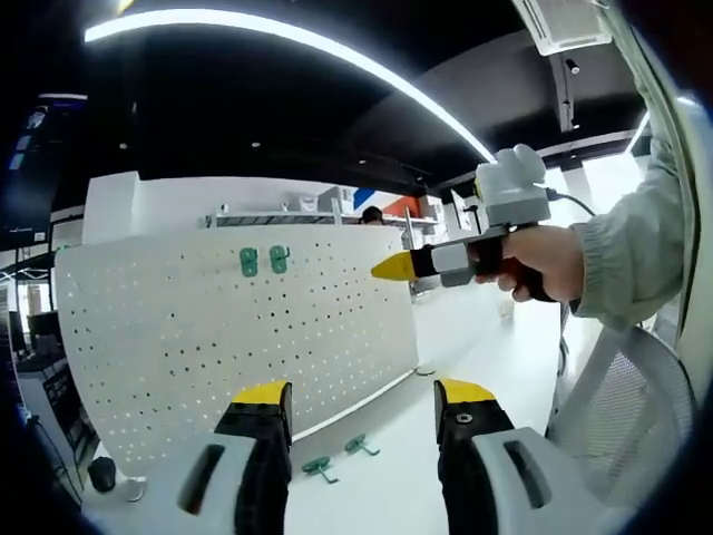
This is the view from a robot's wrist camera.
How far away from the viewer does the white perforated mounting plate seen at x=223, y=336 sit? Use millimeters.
287 mm
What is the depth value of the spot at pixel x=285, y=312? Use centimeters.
36.4 cm
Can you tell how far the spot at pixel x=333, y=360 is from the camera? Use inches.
16.1 in
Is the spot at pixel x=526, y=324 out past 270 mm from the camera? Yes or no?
yes
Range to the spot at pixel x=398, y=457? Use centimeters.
26.1 cm
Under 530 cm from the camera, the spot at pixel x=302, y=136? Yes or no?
yes
